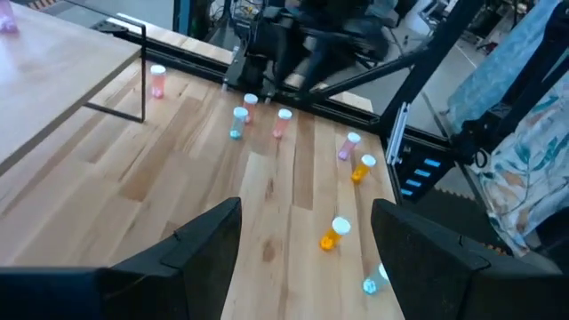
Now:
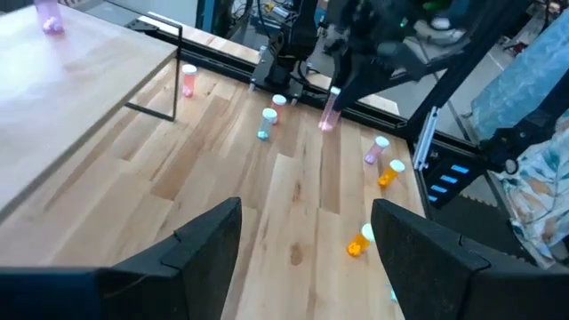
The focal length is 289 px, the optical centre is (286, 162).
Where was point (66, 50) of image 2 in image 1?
[20, 49]
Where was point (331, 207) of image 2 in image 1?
[303, 203]
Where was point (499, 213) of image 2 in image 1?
[476, 206]
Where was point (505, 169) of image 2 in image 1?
[475, 161]
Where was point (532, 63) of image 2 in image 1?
[502, 61]
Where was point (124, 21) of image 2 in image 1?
[91, 23]
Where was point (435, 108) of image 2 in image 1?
[405, 103]
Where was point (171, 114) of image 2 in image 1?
[140, 115]
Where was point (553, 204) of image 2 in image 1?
[525, 195]
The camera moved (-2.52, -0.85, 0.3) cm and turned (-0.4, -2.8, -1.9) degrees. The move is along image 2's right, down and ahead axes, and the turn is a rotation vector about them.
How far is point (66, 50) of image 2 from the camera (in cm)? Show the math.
Match in image 1: (20, 49)
Lens distortion: small
Corrected for the turn = (20, 49) rotated by (0.4, 2.8, 1.9) degrees = (48, 43)
Disparity in x = 48 − 66 = -18 px
Pixels from centre = 48 − 286 = -238 px
Depth = (focal length × move right − pixels from centre × move ahead) ÷ disparity = (289 × (-2.52) − (-238) × 0.3) ÷ (-18) = (-728.28 − (-71.4)) ÷ (-18) = -656.88 ÷ (-18) = 36.5 cm
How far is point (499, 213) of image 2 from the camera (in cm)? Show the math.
Match in image 1: (476, 206)
Lens distortion: small
Corrected for the turn = (476, 206) rotated by (0.4, 2.8, 1.9) degrees = (495, 212)
Disparity in x = 495 − 499 = -4 px, too small to triangulate
Depth by eye ≈ 201.5 cm
